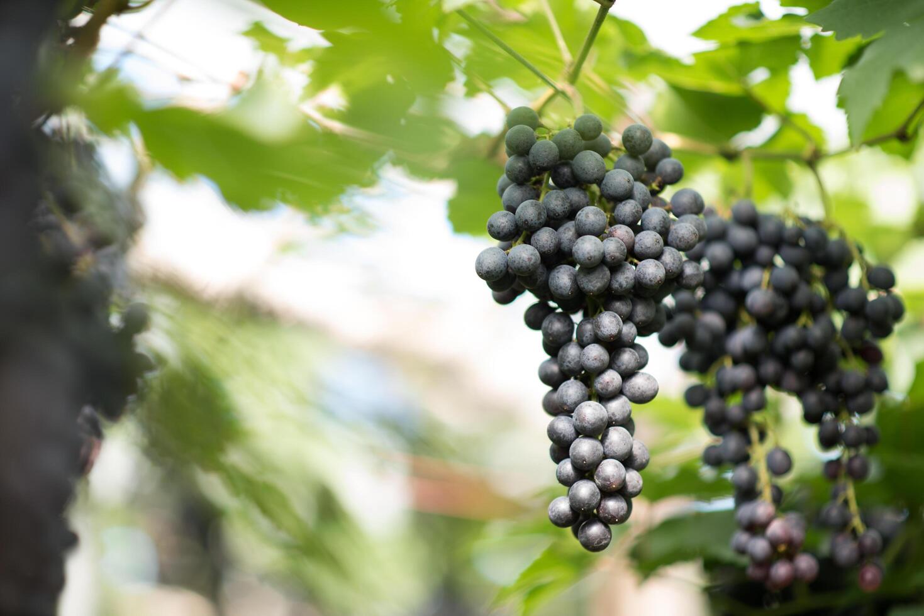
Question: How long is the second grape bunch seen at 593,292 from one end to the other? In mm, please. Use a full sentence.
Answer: Measured end to end, the second grape bunch seen at 593,292 is approximately 208 millimeters.

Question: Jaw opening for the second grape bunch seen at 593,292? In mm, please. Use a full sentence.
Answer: The span of the second grape bunch seen at 593,292 from edge to edge is 100 millimeters.

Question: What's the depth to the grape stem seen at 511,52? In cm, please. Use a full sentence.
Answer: The distance from the camera to the grape stem seen at 511,52 is 59.8 centimeters.

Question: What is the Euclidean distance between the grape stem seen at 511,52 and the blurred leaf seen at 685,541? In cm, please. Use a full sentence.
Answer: The estimated distance from the blurred leaf seen at 685,541 to the grape stem seen at 511,52 is 39.3 centimeters.

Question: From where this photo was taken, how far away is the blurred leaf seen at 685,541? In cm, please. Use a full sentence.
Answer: Relative to the camera, the blurred leaf seen at 685,541 sits at a depth of 81.7 centimeters.

